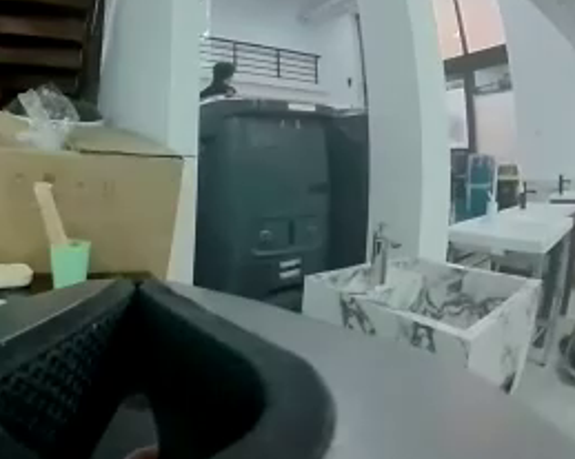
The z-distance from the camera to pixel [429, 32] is 126 cm.
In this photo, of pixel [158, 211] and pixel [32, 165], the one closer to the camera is pixel [32, 165].
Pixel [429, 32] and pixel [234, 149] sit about 91 cm from each other.
